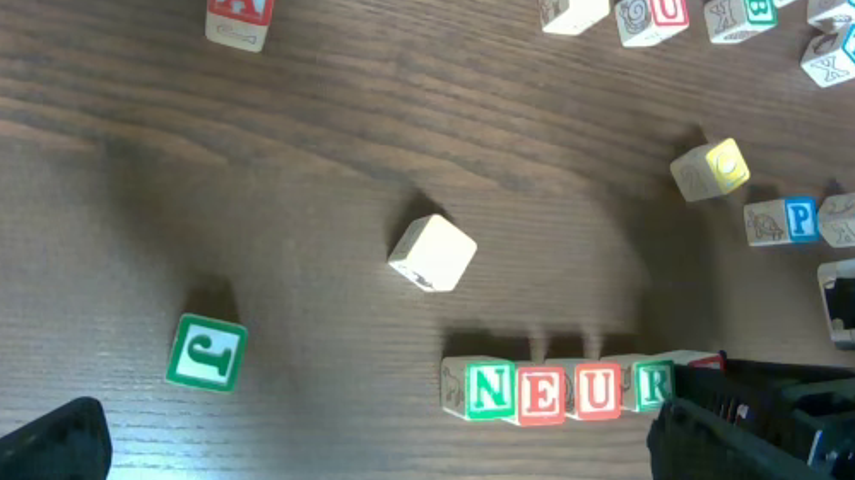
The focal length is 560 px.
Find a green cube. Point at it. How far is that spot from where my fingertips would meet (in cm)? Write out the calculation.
Where the fingertips would meet: pixel (369, 431), depth ≈ 9.5 cm
Green cube: pixel (209, 344), depth ≈ 24.8 cm
Forward = object depth - fingertip depth = 24.8 - 9.5 = 15.3 cm
Right of the fingertips ≈ -7.3 cm
Down from the fingertips ≈ 1.5 cm
Total distance = √(forward² + right² + down²) = √(15.3² + (-7.3)² + 1.5²) = 17.0 cm
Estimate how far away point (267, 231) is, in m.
0.292
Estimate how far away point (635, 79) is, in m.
0.382
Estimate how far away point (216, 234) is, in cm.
28.4
